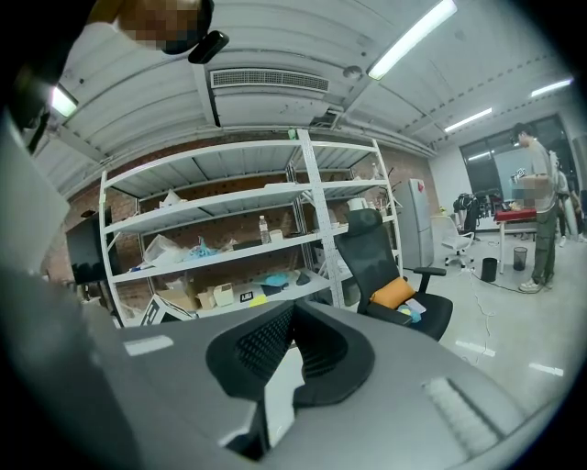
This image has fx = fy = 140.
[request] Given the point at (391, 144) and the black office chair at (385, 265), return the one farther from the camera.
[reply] the point at (391, 144)
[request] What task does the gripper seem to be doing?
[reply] Unclear; no object is visibly being gripped
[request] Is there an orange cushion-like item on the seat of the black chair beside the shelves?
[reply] Yes, an orange cushion-like item is on the seat.
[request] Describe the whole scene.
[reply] A wide-angle view shows a bright indoor workspace with a white metal shelving unit against a brick wall, holding bottles, bags and small boxes. A dark gripper is in the foreground above a grey surface. On the right are office chairs, bins and a person standing near a table.
